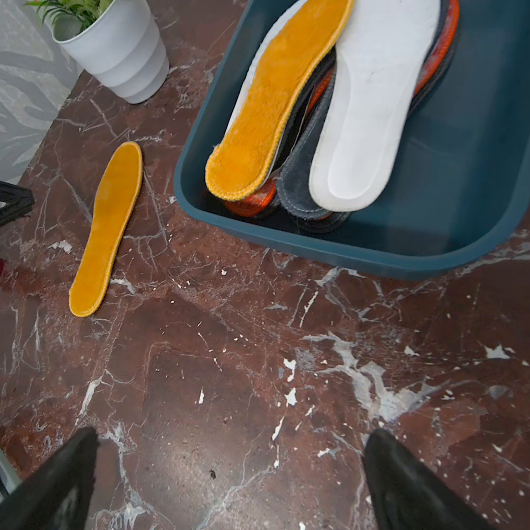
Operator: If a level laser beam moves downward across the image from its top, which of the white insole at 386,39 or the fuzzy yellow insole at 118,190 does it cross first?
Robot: The white insole
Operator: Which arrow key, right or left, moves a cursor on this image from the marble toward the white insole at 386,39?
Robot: Right
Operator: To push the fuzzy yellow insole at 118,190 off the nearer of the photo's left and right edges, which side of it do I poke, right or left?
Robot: Right
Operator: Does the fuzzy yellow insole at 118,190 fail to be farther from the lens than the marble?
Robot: No
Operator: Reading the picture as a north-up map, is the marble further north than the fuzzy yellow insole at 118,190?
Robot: No
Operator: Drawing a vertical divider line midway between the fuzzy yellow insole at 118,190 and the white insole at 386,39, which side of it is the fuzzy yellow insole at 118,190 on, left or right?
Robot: Left
